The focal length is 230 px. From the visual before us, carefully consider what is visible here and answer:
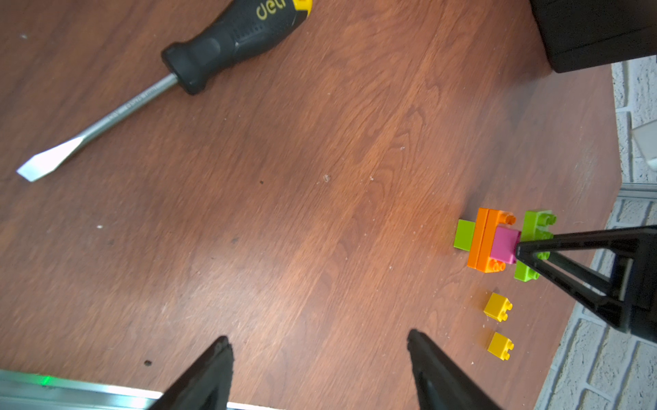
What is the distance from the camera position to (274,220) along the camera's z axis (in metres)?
0.17

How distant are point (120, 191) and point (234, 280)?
3.16 inches

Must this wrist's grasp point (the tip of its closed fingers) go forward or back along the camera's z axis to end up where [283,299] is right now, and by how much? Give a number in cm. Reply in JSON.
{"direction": "forward", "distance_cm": 8.4}

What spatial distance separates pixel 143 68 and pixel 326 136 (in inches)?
4.39

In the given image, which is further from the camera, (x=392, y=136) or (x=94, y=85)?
(x=392, y=136)

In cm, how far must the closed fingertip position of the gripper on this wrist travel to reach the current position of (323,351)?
13.1

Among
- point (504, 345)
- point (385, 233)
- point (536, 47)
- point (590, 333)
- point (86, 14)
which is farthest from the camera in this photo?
point (590, 333)

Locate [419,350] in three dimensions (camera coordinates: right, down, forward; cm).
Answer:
(3.6, 4.9, 8.7)

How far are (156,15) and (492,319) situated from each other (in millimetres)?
488

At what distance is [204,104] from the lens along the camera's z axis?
13.4 cm

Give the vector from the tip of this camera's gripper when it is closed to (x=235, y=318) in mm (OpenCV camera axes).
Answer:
(-63, 21, 68)

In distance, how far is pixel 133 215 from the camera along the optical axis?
0.13 meters

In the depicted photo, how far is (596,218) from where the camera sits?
0.54 metres

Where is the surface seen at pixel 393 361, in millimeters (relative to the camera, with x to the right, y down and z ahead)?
(77, 156, 254)

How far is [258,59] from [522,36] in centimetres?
33.4

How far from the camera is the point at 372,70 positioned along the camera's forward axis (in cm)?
18.5

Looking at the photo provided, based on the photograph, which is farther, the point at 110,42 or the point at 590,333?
the point at 590,333

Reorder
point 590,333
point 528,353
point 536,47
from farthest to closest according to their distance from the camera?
point 590,333 → point 528,353 → point 536,47

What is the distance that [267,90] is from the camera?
0.15m

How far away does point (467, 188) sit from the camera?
0.27m

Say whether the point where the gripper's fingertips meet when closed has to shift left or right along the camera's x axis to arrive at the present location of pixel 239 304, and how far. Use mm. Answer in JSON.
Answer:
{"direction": "left", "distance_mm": 60}

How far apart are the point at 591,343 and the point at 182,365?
89.3cm

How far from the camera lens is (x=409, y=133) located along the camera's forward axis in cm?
21.5

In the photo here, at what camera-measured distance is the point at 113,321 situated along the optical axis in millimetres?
130

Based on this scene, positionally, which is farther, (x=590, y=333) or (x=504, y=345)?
(x=590, y=333)

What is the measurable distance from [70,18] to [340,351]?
269 mm

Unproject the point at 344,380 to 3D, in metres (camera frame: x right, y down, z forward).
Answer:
(0.020, 0.156, 0.225)
